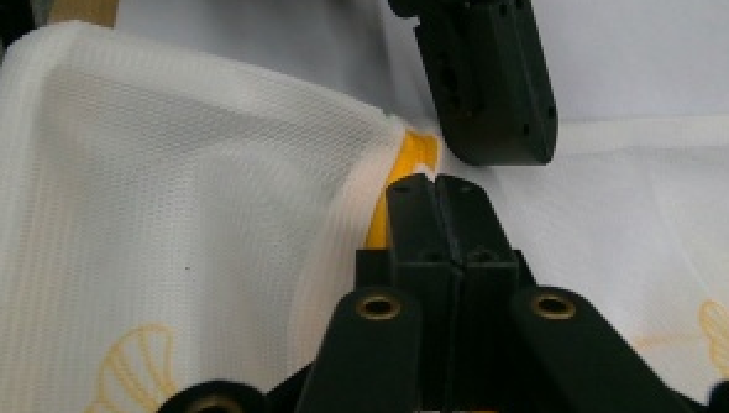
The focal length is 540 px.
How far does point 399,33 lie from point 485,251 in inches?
4.37

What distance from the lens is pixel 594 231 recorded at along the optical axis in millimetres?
140

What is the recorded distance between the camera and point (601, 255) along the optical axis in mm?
136

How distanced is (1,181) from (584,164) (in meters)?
0.14

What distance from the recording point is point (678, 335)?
128mm

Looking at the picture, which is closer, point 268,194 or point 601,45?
point 268,194

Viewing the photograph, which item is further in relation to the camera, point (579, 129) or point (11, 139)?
point (579, 129)

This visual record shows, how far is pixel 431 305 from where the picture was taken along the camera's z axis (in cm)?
6.8

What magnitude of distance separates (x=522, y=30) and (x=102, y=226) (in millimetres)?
99

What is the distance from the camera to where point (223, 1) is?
0.15 meters

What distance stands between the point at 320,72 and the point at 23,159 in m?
0.07

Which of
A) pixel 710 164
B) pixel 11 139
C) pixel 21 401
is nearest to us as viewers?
pixel 21 401

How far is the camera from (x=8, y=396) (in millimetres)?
92

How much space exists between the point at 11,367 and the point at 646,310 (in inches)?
5.28

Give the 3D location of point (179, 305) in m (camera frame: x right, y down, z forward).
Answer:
(-0.036, 0.019, 0.107)

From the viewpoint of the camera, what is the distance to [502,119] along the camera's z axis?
12.0 cm

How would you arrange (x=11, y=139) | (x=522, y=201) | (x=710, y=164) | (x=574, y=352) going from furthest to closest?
(x=710, y=164) > (x=522, y=201) > (x=11, y=139) > (x=574, y=352)

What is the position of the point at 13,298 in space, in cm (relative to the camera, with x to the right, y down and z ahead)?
(-6.4, 1.7, 10.1)

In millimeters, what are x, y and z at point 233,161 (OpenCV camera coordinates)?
(-30, -11, 127)

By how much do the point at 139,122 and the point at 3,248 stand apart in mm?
37

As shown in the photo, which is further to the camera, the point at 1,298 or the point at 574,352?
the point at 1,298

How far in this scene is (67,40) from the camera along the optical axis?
0.392 ft

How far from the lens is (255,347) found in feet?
0.35
